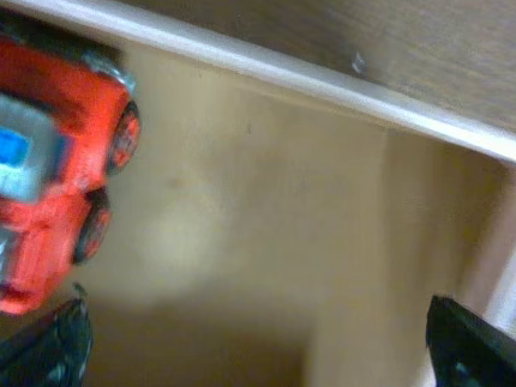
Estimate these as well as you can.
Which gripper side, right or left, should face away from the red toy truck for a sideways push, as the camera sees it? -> Right
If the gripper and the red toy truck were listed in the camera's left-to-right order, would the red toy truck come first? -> Yes
